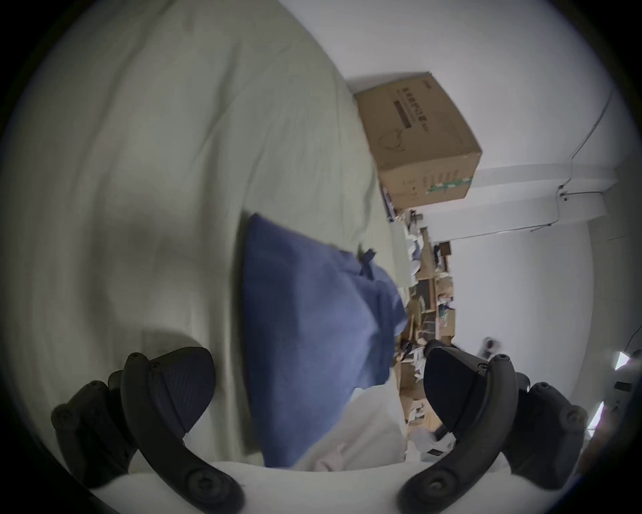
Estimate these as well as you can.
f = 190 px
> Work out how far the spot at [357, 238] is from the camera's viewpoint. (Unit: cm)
It's about 33.6 cm away.
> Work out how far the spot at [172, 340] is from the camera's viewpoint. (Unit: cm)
It's about 7.1 cm away.
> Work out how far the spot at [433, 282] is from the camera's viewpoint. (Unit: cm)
It's about 214.4 cm away.
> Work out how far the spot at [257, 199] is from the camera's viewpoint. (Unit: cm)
It's about 13.7 cm away.
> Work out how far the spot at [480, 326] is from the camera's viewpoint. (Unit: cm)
It's about 216.8 cm away.
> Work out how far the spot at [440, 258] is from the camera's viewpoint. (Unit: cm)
It's about 252.4 cm away.
